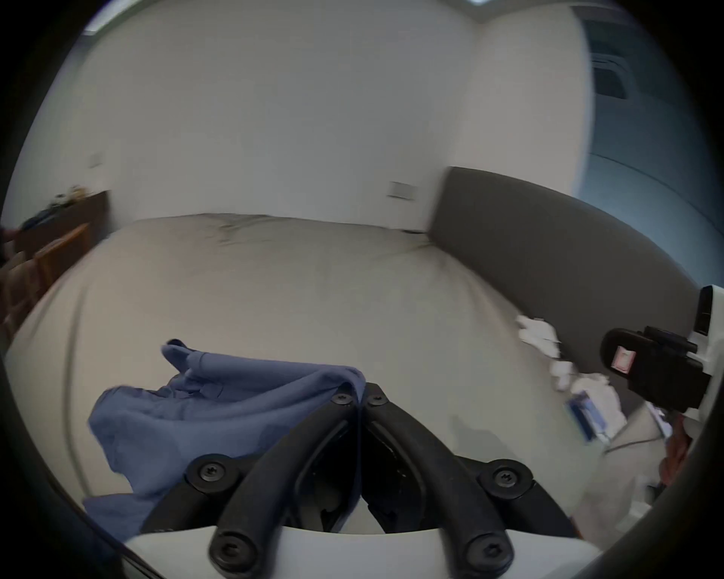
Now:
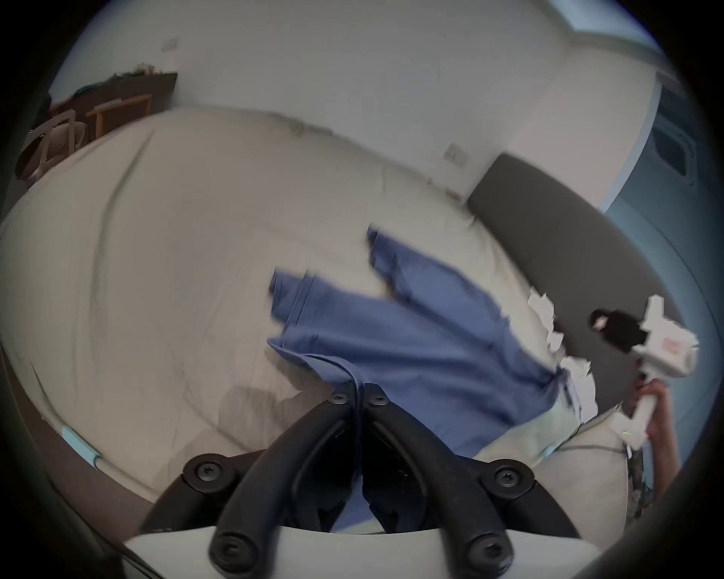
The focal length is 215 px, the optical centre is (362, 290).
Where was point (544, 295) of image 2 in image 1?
[538, 319]
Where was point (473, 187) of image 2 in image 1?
[431, 217]
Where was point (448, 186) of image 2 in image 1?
[404, 226]
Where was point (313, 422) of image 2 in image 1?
on the gripper
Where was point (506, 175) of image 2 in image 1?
[462, 191]
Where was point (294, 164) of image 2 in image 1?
[206, 315]
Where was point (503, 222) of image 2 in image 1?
[473, 248]
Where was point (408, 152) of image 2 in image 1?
[351, 208]
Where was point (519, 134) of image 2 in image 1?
[458, 139]
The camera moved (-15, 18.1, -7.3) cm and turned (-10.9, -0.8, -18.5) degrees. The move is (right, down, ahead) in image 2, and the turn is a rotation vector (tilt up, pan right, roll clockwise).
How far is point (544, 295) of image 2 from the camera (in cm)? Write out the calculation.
Same point in image 1: (538, 319)
Lens distortion: too large to triangulate
Depth ≈ 68.9 cm
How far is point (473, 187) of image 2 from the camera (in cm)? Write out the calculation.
Same point in image 1: (431, 217)
Lens distortion: too large to triangulate
Depth ≈ 130.7 cm
